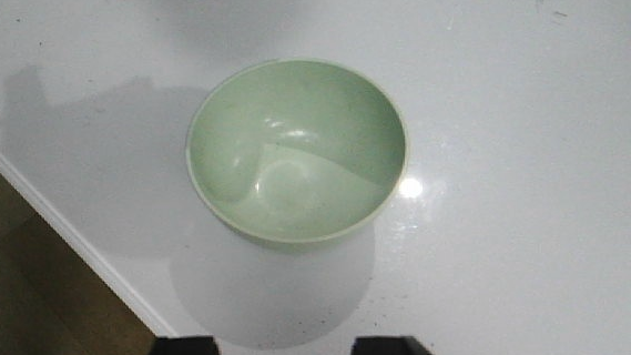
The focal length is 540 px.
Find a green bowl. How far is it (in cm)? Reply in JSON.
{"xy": [296, 143], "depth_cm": 38.8}
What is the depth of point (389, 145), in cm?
34.1
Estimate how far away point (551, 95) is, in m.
0.434
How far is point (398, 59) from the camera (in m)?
0.455
